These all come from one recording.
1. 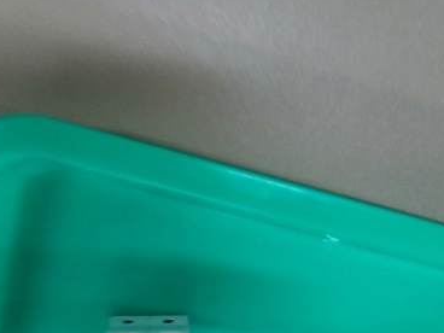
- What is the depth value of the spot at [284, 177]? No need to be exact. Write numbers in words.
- Nineteen centimetres.
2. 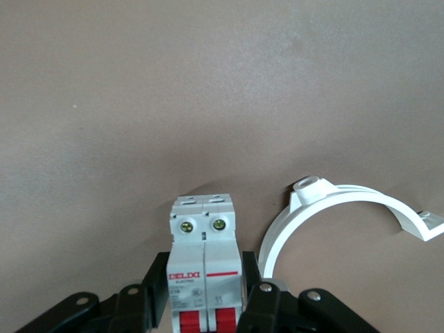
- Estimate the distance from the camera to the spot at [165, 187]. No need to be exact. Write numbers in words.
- Eighteen centimetres.
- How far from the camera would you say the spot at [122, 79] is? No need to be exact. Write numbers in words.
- Seventeen centimetres.
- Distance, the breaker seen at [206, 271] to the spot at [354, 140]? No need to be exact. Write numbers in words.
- Thirteen centimetres.
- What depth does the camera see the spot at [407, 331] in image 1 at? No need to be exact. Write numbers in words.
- Twenty-one centimetres.
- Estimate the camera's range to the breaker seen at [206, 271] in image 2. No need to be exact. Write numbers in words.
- Thirteen centimetres.
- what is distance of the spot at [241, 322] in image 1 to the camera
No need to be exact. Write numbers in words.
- Twenty centimetres.
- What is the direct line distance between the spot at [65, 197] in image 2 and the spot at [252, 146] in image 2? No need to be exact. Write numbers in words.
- Thirteen centimetres.
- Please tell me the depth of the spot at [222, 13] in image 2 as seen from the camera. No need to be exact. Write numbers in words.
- Sixteen centimetres.
